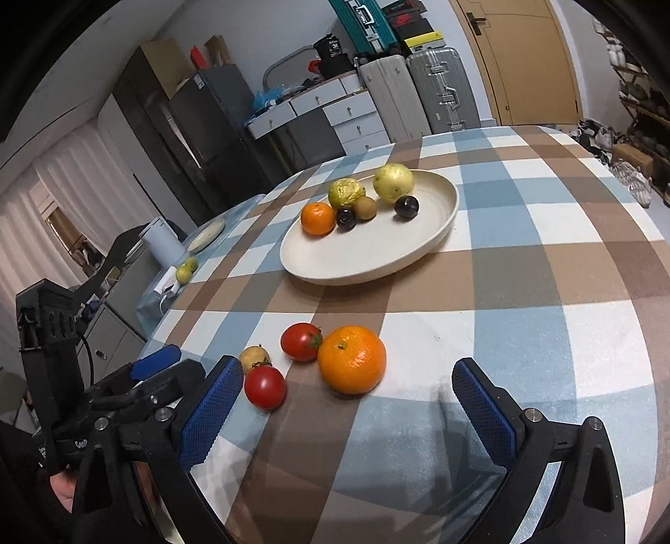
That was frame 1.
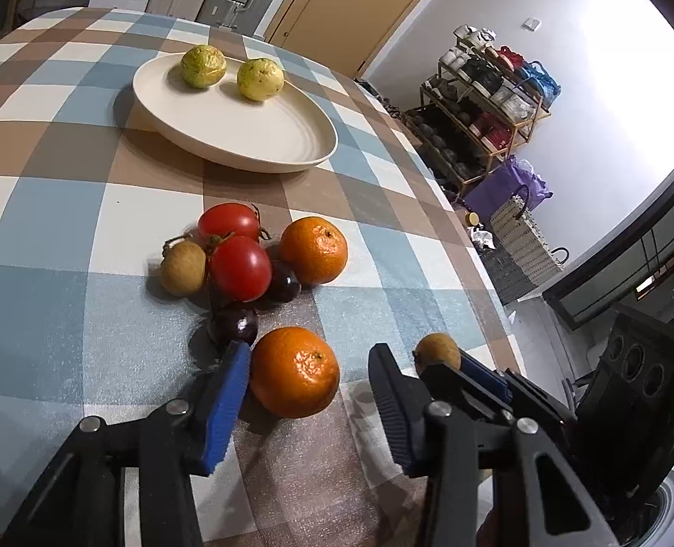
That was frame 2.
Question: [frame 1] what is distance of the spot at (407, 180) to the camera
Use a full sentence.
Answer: The spot at (407, 180) appears at a camera distance of 263 mm.

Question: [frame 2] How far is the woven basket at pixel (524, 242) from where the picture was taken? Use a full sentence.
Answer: By my estimate, the woven basket at pixel (524, 242) is 1024 mm from the camera.

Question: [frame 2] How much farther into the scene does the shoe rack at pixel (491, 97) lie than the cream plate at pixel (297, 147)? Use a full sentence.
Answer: Along the optical axis, the shoe rack at pixel (491, 97) lies beyond the cream plate at pixel (297, 147) by 1084 mm.

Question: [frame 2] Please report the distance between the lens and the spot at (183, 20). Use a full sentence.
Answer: The spot at (183, 20) is at a depth of 348 mm.

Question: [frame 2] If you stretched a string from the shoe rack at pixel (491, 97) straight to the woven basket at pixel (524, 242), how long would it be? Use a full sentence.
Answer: Measured in 3D, the distance from the shoe rack at pixel (491, 97) to the woven basket at pixel (524, 242) is 934 mm.

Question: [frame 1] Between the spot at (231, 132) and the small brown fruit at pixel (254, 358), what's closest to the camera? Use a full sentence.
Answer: Comparing the spot at (231, 132) and the small brown fruit at pixel (254, 358), the smaller distance from the camera belongs to the small brown fruit at pixel (254, 358).

